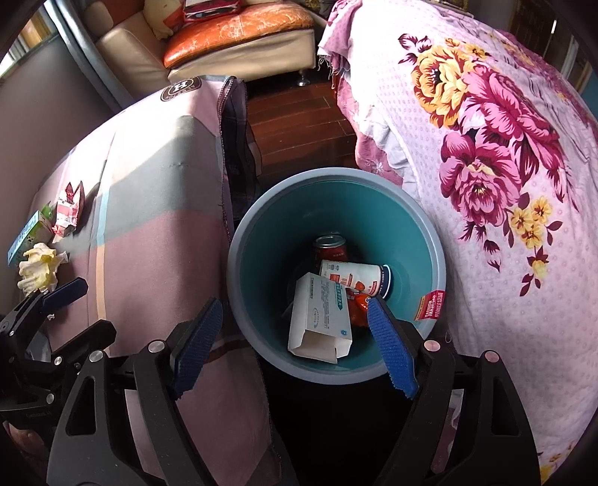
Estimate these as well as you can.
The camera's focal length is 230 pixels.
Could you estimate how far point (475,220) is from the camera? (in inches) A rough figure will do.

Estimated at 8 in.

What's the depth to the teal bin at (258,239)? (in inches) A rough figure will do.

It's roughly 11 in from the lens.

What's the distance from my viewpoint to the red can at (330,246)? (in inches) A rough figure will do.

Estimated at 15 in.

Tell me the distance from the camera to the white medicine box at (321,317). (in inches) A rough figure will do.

10 in.

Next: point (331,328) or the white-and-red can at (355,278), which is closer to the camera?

Point (331,328) is in front.

